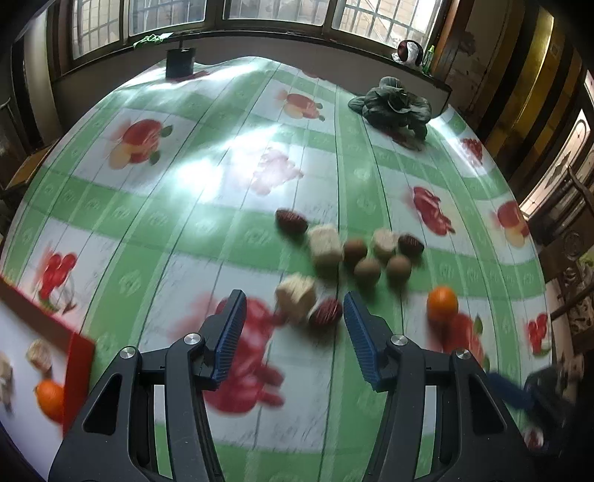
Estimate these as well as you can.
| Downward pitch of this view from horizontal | 54° |
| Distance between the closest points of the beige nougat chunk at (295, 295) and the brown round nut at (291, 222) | 6 centimeters |
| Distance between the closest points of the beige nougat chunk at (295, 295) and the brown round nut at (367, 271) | 4 centimeters |
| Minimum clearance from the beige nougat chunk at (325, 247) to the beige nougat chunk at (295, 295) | 3 centimeters |
